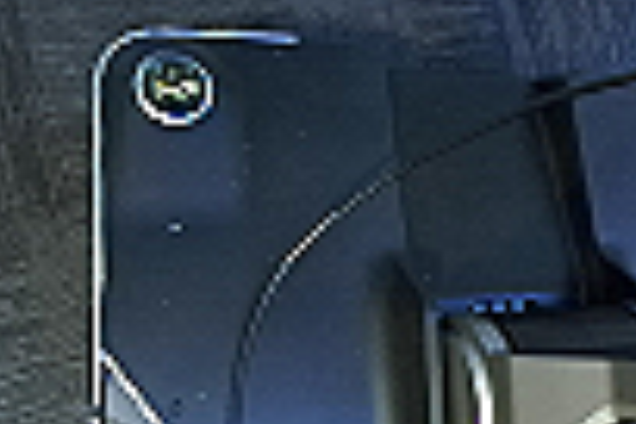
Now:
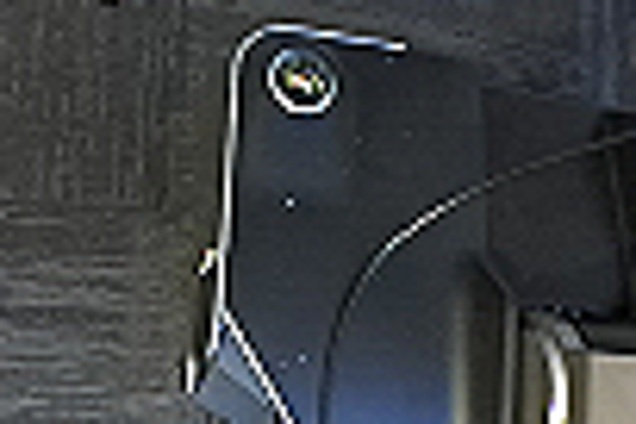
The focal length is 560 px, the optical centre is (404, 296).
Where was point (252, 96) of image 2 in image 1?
[118, 114]
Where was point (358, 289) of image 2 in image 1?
[258, 313]
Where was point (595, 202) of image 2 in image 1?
[529, 181]
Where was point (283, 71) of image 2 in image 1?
[151, 80]
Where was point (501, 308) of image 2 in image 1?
[420, 314]
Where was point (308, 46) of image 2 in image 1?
[179, 48]
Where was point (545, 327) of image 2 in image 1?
[467, 330]
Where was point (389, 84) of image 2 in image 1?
[278, 78]
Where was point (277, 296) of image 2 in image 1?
[167, 331]
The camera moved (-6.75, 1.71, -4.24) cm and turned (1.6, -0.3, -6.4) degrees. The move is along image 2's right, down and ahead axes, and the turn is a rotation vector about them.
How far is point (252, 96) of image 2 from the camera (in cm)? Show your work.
Same point in image 1: (118, 114)
Lens distortion: small
Without the rotation = (118, 114) rotated by (-1.6, 0.3, 6.4) degrees = (145, 101)
Parallax in x = 145 - 252 = -107 px
Pixels from centre = 145 - 404 = -259 px
Depth = (focal length * move right - pixels from centre * move ahead) / parallax = (560 * (-6.75) - (-259) * (-4.24)) / (-107) = (-3780 - 1098.16) / (-107) = -4878.16 / (-107) = 45.6 cm
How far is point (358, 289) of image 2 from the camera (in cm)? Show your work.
Same point in image 1: (258, 313)
Lens distortion: small
Without the rotation = (258, 313) rotated by (-1.6, 0.3, 6.4) degrees = (259, 312)
Parallax in x = 259 - 358 = -99 px
Pixels from centre = 259 - 404 = -145 px
Depth = (focal length * move right - pixels from centre * move ahead) / parallax = (560 * (-6.75) - (-145) * (-4.24)) / (-99) = (-3780 - 614.8) / (-99) = -4394.8 / (-99) = 44.4 cm
